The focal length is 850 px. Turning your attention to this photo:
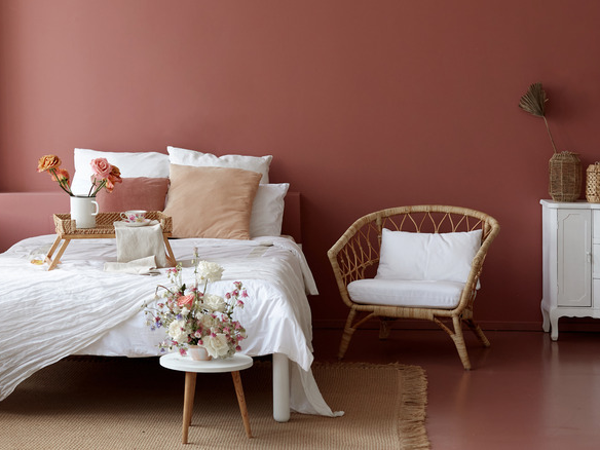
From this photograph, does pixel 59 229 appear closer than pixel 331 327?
Yes

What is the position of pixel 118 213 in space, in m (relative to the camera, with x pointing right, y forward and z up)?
(-0.89, 4.22, 0.06)

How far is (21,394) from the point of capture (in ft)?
13.0

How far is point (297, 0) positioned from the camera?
17.6ft

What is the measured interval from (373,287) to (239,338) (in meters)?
1.35

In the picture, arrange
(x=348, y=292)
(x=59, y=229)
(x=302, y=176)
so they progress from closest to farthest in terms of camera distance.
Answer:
(x=59, y=229) < (x=348, y=292) < (x=302, y=176)

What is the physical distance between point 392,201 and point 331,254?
0.93 m

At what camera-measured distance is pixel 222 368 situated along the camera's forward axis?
320 cm

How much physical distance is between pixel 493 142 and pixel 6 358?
10.5ft

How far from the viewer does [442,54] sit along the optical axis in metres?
5.33

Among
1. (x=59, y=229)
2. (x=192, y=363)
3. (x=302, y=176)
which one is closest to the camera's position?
(x=192, y=363)

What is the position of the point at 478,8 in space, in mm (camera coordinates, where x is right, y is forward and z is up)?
(1108, 5289, 1345)

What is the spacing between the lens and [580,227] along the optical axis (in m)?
5.03

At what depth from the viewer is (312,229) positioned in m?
5.48

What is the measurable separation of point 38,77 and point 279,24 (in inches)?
62.4

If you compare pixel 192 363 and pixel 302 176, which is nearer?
pixel 192 363

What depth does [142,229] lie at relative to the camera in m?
3.92

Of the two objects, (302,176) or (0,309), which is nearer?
(0,309)

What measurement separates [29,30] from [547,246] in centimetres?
353

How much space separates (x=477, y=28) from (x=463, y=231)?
1271 millimetres

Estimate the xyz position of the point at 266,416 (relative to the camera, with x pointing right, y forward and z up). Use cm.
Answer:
(-14, 362, -81)

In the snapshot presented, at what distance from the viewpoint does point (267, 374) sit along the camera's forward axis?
430 centimetres

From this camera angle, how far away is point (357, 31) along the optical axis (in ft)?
17.6
